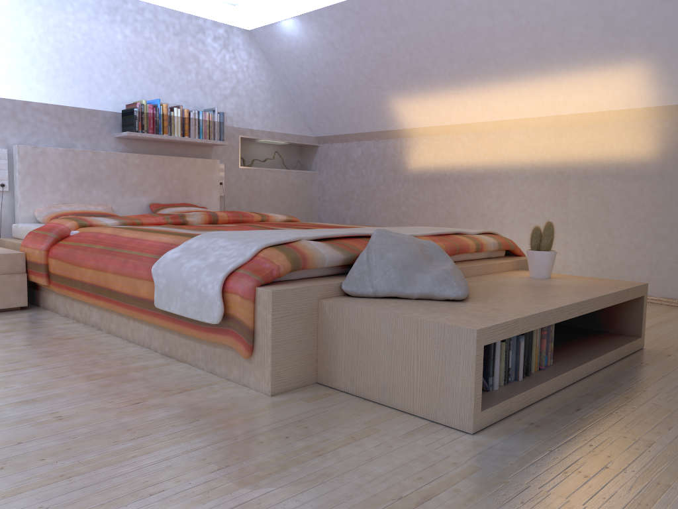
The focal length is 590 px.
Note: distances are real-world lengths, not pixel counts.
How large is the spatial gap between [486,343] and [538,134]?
3230mm

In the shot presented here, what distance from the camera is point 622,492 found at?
136 cm

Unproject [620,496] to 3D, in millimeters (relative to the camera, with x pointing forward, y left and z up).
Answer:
(1335, -641, -550)

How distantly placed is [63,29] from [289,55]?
1919 millimetres

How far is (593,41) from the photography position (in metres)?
3.75

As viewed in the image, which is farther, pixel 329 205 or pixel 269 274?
pixel 329 205

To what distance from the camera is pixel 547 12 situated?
3.78m

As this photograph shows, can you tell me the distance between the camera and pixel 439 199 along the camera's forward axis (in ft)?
16.9

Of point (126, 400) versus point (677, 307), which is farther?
point (677, 307)

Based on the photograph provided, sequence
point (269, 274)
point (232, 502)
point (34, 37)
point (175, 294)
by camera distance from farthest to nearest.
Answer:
point (34, 37) > point (175, 294) > point (269, 274) > point (232, 502)

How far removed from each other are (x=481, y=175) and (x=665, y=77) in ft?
5.05

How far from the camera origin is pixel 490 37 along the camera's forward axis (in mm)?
4131

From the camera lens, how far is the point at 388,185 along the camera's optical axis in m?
5.55

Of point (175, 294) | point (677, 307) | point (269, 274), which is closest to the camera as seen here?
point (269, 274)

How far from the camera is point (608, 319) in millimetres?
2806

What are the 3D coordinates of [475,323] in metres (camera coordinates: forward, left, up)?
(1.72, -0.40, -0.20)

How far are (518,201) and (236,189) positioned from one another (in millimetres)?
2518

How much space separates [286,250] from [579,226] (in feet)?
9.60

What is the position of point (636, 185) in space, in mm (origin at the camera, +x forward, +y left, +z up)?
(4023, -2039, 474)

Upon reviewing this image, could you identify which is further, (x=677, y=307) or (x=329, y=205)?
(x=329, y=205)

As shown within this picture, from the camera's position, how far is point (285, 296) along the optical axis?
6.49 ft

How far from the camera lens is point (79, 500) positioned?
1.27 m

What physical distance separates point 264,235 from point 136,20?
126 inches
